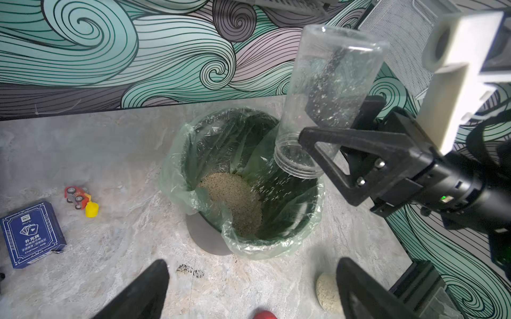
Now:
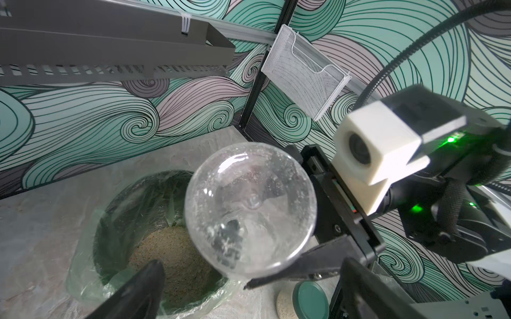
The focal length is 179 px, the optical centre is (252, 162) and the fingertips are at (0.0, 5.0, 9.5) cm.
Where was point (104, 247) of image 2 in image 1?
[187, 162]
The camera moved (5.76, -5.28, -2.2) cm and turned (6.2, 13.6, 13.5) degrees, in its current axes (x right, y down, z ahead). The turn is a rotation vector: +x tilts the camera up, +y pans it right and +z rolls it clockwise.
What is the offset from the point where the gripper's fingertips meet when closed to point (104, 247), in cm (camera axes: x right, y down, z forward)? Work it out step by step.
Match in image 1: (187, 162)
Lens distortion: small, but non-square pixels can throw off triangulation
Depth by eye ~ 22.5 cm
Right of the camera ~ -18.6 cm
Down from the camera ~ 10.0 cm
Offset = (right, down, depth) - fingertips = (-18.6, 10.0, 22.5) - (0.0, 5.0, 9.5) = (-18.6, 5.0, 13.0) cm
If I closed now, would that point be between the fingertips? no
